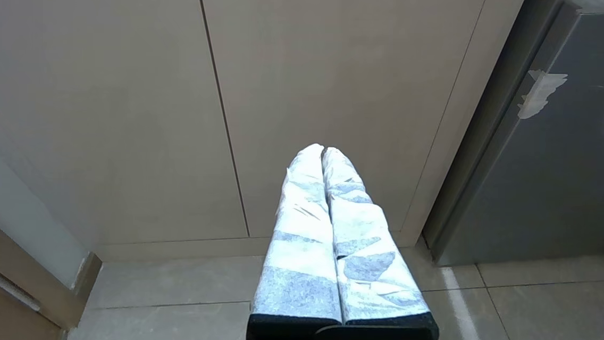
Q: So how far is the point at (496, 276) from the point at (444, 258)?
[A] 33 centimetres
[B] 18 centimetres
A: B
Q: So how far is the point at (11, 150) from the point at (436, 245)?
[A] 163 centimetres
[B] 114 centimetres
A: B
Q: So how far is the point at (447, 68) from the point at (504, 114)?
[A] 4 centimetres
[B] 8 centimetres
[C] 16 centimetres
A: C
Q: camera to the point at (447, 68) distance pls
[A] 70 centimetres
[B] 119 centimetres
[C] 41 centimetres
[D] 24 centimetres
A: A
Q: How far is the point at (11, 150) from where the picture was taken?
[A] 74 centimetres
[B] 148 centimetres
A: A
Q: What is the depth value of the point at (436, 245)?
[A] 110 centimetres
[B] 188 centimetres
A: A
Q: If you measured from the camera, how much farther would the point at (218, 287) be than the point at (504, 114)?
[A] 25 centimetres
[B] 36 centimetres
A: B
